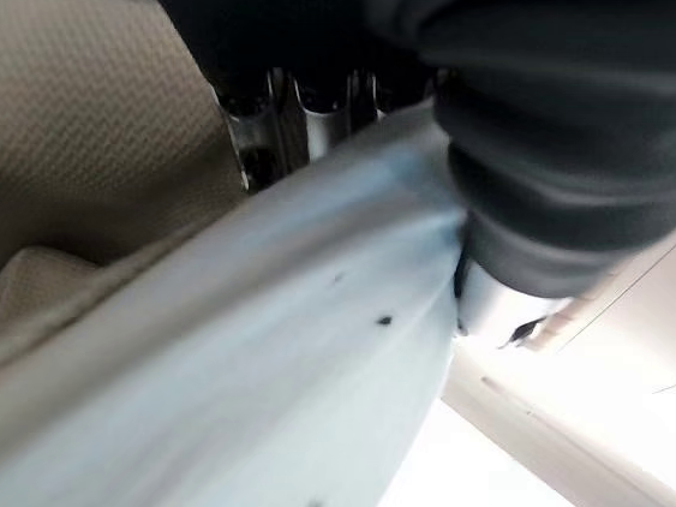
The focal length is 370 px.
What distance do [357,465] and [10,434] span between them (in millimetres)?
93

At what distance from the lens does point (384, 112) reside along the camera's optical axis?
0.373 ft

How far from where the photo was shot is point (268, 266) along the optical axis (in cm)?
9.5

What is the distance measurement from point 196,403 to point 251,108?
82mm

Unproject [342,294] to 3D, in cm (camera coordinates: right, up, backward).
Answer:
(0.1, -1.1, -10.2)

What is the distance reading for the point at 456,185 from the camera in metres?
0.092

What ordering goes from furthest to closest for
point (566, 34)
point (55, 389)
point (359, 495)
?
point (359, 495) > point (55, 389) > point (566, 34)

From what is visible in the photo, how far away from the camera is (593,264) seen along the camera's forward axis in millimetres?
83

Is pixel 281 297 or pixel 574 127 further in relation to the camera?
pixel 281 297

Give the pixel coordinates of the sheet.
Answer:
[251, 392]

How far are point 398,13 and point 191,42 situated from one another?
55 mm

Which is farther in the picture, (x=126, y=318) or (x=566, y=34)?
(x=126, y=318)

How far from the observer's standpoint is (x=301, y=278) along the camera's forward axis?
0.313ft

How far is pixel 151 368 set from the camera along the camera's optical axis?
8.5cm

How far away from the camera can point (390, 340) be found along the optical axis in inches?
4.37

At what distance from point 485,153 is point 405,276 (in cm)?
4.2

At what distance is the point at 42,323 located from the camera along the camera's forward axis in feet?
0.290

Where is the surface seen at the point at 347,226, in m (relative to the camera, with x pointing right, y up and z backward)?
(0.003, 0.007, -0.099)
